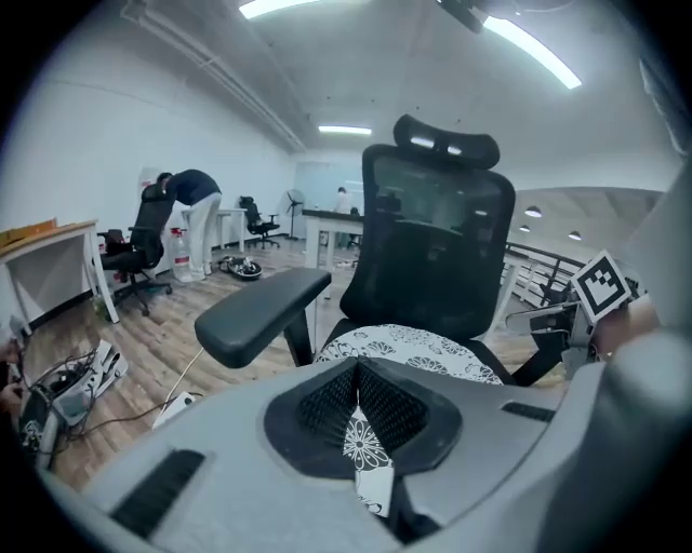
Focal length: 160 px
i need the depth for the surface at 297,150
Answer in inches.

149.1

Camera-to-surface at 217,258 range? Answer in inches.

79.8

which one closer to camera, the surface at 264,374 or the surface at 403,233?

surface at 403,233

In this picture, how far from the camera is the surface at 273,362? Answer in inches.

28.7

